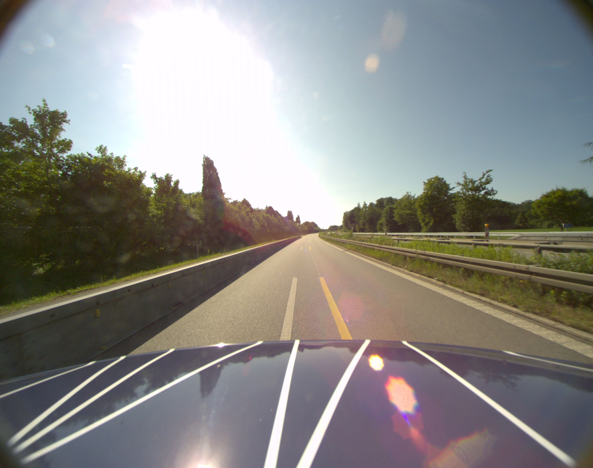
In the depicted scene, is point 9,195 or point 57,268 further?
point 57,268

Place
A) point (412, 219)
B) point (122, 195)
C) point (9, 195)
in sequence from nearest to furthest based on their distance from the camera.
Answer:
1. point (9, 195)
2. point (122, 195)
3. point (412, 219)

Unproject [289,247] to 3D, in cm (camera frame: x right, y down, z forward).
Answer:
(-98, 133, 2421)

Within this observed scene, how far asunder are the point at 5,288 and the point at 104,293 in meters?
6.01

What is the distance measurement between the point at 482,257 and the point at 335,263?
6113 millimetres

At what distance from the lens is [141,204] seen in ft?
46.7

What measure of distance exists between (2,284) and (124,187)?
278 inches

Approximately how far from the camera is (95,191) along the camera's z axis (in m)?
11.9

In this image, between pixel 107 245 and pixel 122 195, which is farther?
pixel 122 195

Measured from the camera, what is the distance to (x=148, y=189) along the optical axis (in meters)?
16.3

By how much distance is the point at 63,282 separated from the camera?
1093 cm

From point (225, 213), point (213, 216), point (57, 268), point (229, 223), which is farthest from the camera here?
point (225, 213)

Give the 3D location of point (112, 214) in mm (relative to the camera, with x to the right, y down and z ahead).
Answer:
(-11836, -1369, 13294)

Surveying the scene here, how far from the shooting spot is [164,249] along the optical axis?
1892cm

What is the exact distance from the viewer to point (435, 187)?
102ft

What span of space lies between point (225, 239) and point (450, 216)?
32795mm

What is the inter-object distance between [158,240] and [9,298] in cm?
1005

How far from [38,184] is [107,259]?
5593mm

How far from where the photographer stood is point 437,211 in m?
30.5

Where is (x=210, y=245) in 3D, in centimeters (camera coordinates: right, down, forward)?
(-1070, 111, 2566)

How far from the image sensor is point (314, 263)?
37.2 ft

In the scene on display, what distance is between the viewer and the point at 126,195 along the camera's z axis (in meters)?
13.6

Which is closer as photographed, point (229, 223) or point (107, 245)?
point (107, 245)
